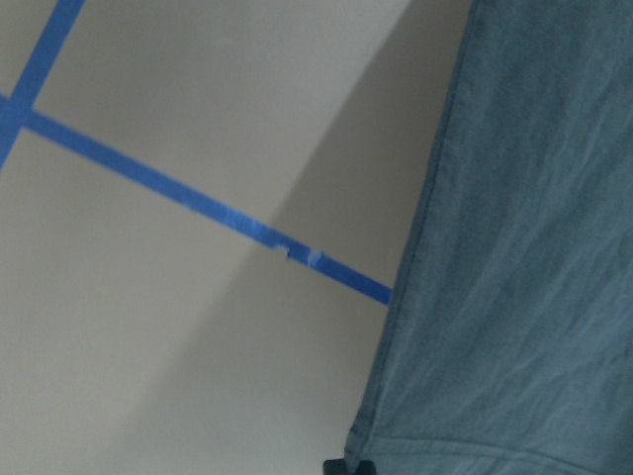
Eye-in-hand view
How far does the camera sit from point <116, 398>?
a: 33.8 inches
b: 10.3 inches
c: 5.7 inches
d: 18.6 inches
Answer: b
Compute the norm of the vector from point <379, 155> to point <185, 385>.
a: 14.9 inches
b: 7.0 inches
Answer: b
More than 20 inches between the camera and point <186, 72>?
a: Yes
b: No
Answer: b
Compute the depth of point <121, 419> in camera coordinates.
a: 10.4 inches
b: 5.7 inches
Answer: a
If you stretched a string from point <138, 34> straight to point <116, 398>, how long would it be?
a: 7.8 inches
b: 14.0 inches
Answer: a
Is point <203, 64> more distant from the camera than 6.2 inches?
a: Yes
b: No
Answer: a
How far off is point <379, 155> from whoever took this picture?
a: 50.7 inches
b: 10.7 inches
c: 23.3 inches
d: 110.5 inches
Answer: b
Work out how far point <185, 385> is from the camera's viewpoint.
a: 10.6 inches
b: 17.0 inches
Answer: a
